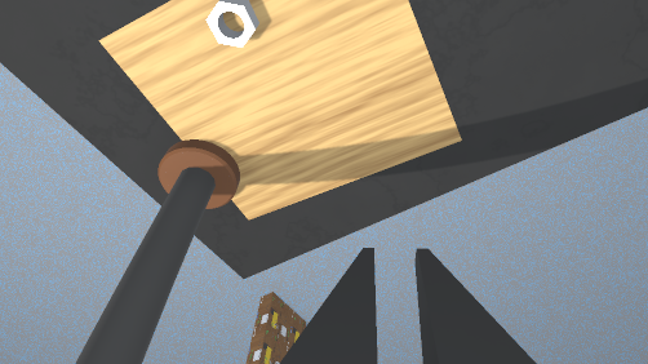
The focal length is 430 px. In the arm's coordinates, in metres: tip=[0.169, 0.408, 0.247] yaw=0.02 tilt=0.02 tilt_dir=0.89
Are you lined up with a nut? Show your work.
Nut: pixel (225, 30)
Where the gripper would land: (372, 5)
Error right in the image ≈ -0.139 m
Error up in the image ≈ -0.019 m
Image right, in the arm's axes = (cos(yaw), sin(yaw)) = (cos(0.02), sin(0.02)) = (1.000, 0.020)
Image up, in the arm's axes = (-sin(yaw), cos(yaw)) = (-0.020, 1.000)
Move = error right * image right + error up * image up = -0.139 * (1.000, 0.020) + (-0.019) * (-0.020, 1.000) = (-0.139, -0.022) m
Target = tip + move = (0.169, 0.408) + (-0.139, -0.022) = (0.030, 0.386) m
Distance to move = sqrt((-0.139)^2 + (-0.022)^2) = 0.141 m
Lined up (within 0.02 m)? 0.141 >= 0.02, so no
